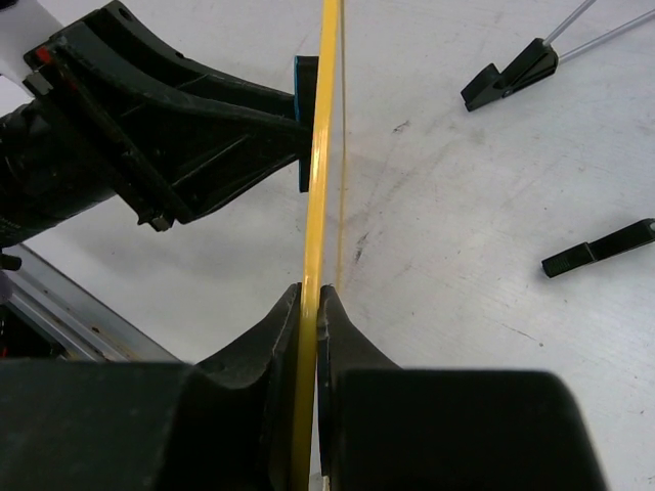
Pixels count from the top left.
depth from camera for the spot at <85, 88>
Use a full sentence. The estimated depth of the spot at <85, 88> from the camera is 0.168 m.
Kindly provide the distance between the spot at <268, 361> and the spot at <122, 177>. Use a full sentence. The spot at <268, 361> and the spot at <122, 177> are 0.154 m apart.
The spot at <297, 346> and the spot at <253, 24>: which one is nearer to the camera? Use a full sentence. Checking the spot at <297, 346> against the spot at <253, 24>, the one with less depth is the spot at <297, 346>.
